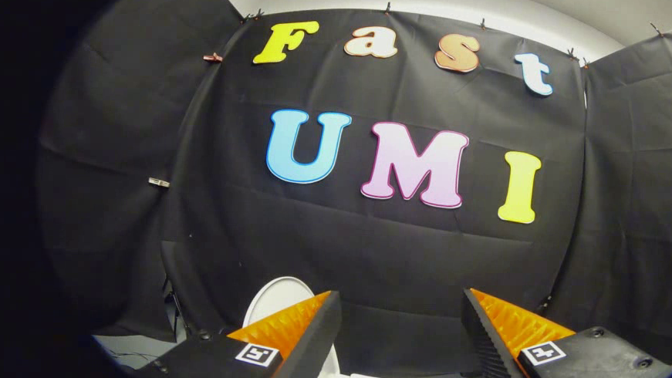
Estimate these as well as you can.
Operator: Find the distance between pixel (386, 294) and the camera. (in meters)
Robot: The depth is 0.810 meters.
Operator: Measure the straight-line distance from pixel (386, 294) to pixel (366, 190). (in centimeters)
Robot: Looks like 42.9 centimeters.
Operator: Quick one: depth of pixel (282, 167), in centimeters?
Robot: Approximately 94.1 centimeters.
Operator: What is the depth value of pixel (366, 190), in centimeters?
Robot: Looks like 86.8 centimeters.
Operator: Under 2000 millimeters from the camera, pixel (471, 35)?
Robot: yes
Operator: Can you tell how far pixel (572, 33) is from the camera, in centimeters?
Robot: 73.1 centimeters.
